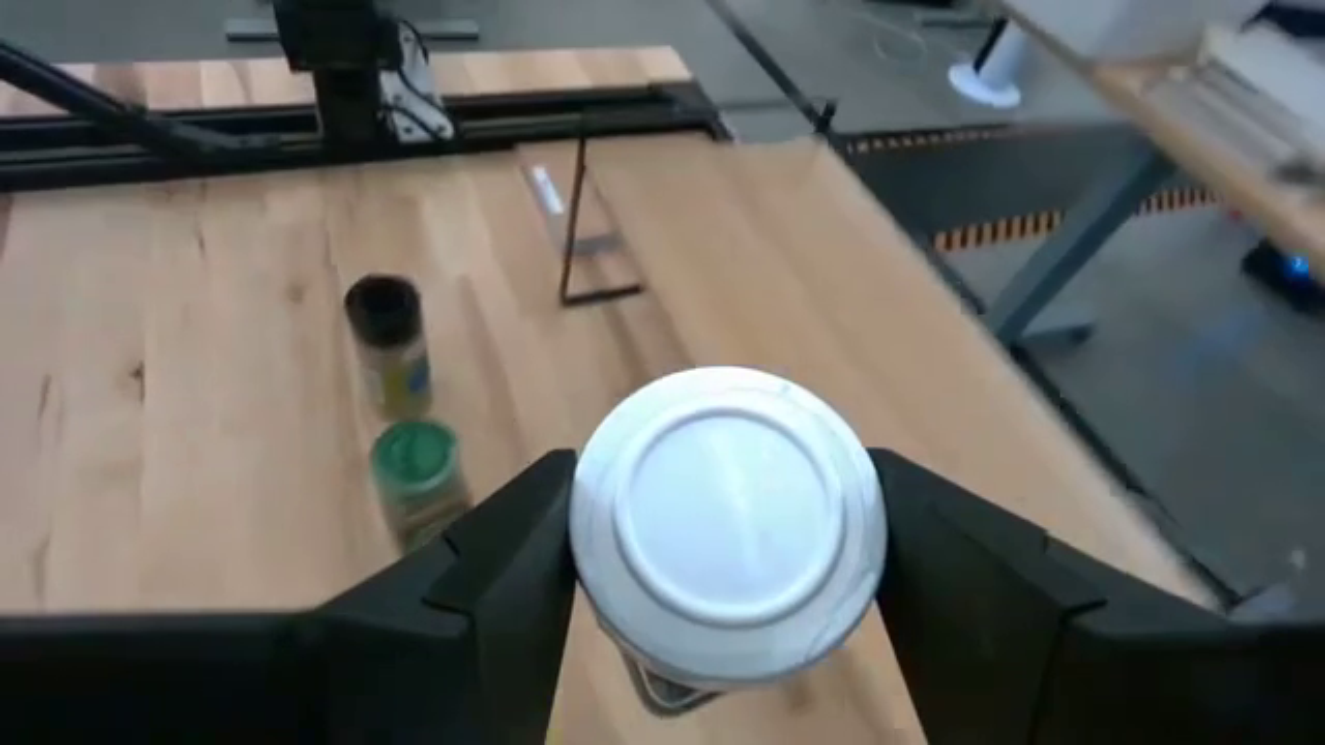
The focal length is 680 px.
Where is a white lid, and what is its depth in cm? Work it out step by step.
Pixel: (729, 526)
Edge pixels: (692, 372), (763, 680)
Size in the image = √((763 - 692)² + (680 - 372)²) = 316 px
True size ≈ 4.4 cm
Distance from the camera = focal length · true size / size in the image = 680 · 4.4 / 316 = 9.5 cm
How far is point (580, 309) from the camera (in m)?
0.580
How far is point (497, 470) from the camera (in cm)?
47.1
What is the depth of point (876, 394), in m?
0.376
